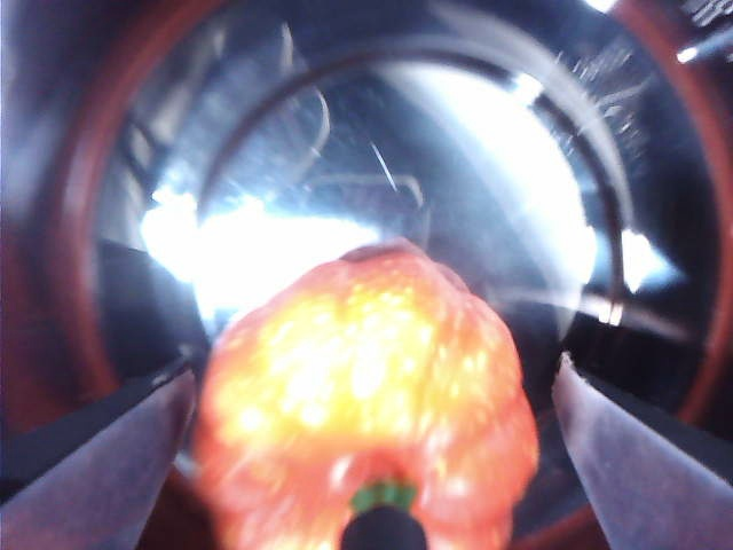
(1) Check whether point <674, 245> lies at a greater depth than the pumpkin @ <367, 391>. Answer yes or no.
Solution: Yes
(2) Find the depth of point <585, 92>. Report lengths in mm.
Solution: 161mm
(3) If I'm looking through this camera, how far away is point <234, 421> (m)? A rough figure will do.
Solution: 0.10m
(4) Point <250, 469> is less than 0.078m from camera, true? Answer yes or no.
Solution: No
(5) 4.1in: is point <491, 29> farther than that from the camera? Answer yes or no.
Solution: Yes
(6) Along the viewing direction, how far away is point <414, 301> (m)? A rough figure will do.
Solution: 0.10m
